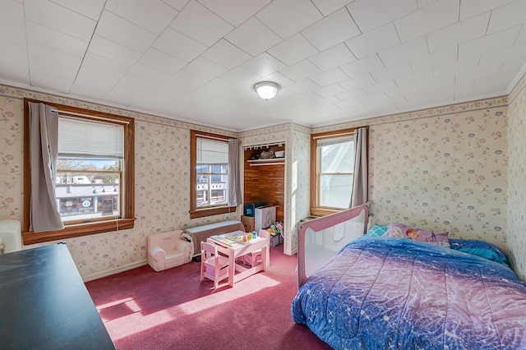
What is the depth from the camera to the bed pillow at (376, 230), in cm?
331.2
